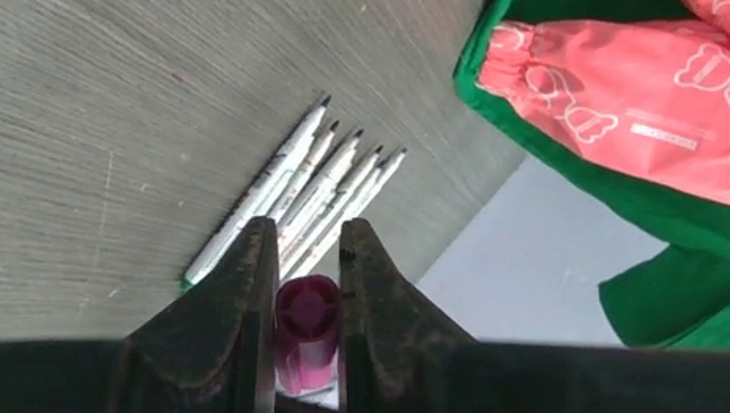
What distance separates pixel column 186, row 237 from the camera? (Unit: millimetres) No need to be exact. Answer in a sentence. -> Pixel column 186, row 237 sits about 353 mm away.
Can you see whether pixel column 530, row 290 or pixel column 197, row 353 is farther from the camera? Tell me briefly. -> Looks like pixel column 530, row 290.
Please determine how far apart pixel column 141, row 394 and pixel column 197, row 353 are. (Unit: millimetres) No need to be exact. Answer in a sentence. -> I'd say 42 mm.
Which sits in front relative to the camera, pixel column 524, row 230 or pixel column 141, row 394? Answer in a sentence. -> It looks like pixel column 141, row 394 is nearer.
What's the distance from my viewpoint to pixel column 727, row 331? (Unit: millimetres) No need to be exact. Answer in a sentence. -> It's roughly 494 mm from the lens.
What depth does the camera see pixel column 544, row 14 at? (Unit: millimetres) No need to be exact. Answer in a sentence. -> It's about 486 mm away.
